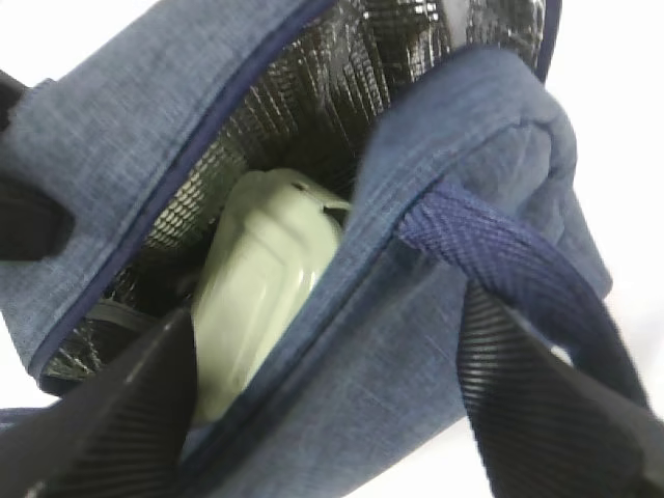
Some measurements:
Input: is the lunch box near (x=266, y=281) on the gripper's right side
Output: nope
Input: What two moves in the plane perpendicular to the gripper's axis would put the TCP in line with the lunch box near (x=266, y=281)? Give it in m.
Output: The gripper should go 0.023 m left and 0.024 m down.
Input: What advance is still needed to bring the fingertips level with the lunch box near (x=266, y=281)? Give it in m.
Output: 0.068 m more.
